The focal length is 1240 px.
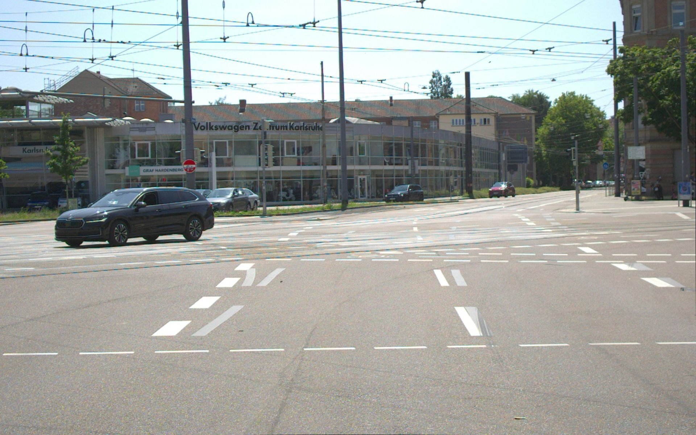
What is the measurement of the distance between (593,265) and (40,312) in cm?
1092

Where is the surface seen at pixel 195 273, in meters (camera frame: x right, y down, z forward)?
(-2.54, 1.02, 20.98)

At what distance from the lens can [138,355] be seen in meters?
11.6

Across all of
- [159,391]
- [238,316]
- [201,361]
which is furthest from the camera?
[238,316]

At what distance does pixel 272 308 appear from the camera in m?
15.9

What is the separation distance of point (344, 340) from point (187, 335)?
1.66 meters

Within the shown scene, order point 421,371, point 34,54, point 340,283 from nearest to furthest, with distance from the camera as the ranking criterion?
point 421,371 < point 340,283 < point 34,54

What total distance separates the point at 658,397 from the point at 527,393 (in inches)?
38.0

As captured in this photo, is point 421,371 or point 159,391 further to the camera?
point 421,371

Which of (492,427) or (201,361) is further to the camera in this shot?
(201,361)

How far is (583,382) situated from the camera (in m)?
9.96

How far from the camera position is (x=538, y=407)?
8.79 metres

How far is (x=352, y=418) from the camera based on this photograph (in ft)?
27.3

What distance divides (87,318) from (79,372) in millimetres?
4488

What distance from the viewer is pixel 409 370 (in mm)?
10624

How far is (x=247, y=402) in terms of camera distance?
29.5 feet

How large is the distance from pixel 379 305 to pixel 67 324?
421cm

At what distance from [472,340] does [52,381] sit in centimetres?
458

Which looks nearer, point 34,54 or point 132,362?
point 132,362

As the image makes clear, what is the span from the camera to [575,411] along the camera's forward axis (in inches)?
338

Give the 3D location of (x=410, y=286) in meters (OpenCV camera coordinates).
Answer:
(0.98, 1.11, 18.92)

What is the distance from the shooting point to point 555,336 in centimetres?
1287

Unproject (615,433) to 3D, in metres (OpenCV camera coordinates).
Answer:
(1.71, 1.39, 7.86)
